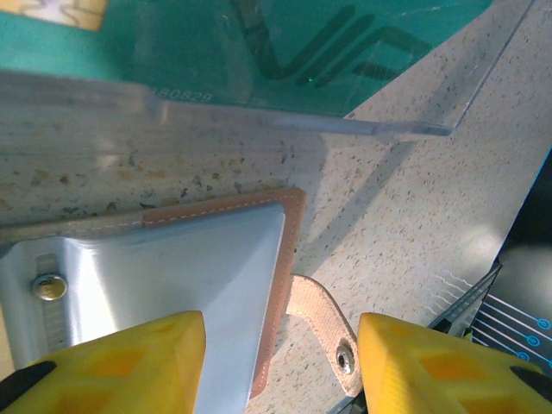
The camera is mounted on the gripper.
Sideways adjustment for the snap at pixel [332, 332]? About 0.020 m right.
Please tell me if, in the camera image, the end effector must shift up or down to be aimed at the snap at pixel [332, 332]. I'd say down.
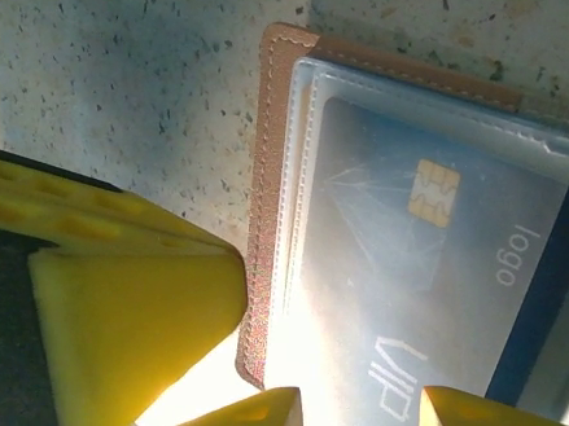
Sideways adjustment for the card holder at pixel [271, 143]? About 0.021 m left.
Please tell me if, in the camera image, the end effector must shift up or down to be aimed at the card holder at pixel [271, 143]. I'd say up.
